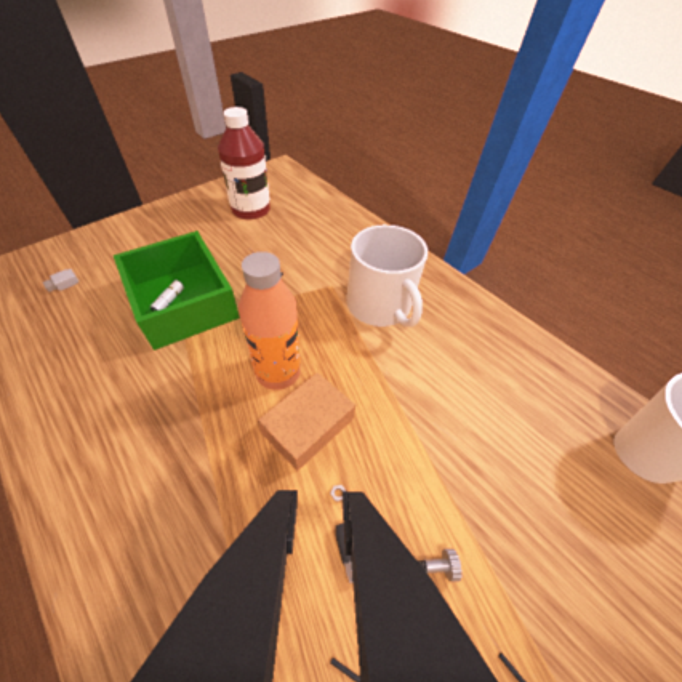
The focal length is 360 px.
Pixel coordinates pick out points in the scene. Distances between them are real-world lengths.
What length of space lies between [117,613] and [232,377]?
9.01 inches

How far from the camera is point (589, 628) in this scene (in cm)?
26.8

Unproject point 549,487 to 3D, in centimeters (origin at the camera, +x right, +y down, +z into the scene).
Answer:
(19.4, 13.9, 33.7)

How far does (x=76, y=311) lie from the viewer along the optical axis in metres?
0.44

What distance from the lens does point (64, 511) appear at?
0.955 feet

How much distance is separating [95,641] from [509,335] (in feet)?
1.65

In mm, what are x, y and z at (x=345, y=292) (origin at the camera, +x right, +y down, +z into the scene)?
(1, -65, 489)

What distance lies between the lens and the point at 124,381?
0.38 metres

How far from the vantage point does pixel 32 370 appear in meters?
0.38

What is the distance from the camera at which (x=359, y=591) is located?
0.232 ft

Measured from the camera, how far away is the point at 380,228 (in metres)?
0.44

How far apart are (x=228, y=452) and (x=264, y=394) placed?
0.07 meters

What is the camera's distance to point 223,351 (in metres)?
0.41
